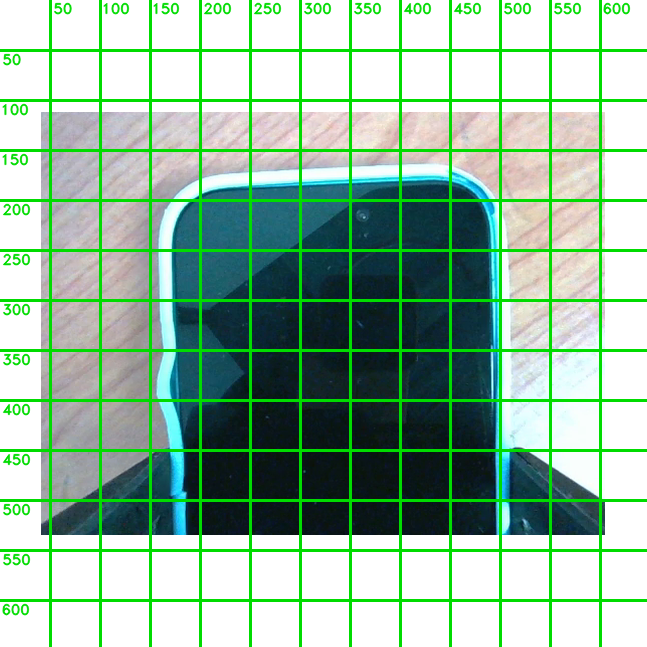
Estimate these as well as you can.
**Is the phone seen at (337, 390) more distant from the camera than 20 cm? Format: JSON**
{"estimate": false}

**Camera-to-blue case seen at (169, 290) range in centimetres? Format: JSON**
{"estimate_cm": 9.2}

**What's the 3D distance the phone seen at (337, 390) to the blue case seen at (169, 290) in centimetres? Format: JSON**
{"estimate_cm": 4.5}

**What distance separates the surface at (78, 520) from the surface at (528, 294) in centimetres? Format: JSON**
{"estimate_cm": 10.2}

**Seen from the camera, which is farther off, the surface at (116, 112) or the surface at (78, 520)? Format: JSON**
{"estimate": "surface at (116, 112)"}

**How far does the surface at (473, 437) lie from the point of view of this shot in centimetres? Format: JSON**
{"estimate_cm": 8.7}

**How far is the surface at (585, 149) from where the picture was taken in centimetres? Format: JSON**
{"estimate_cm": 9.4}

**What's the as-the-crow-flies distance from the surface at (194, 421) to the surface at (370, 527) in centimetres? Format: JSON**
{"estimate_cm": 4.6}

